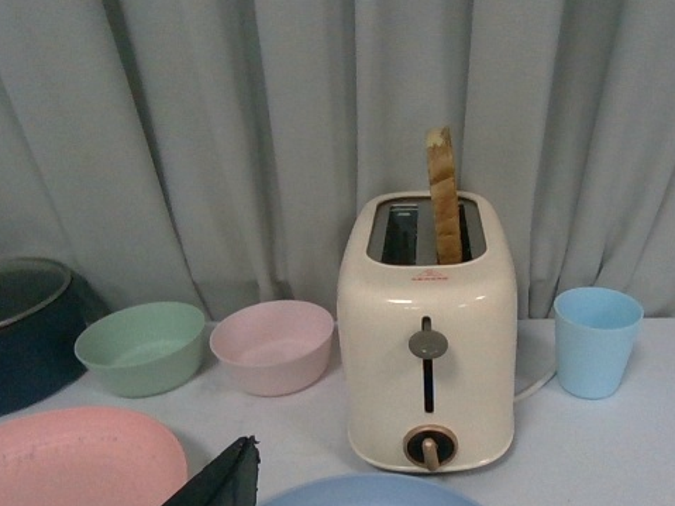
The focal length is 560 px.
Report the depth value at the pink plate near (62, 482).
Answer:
Around 42.6cm
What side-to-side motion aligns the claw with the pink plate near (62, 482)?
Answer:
28.2cm to the left
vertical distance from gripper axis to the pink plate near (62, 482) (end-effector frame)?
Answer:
25.6cm down
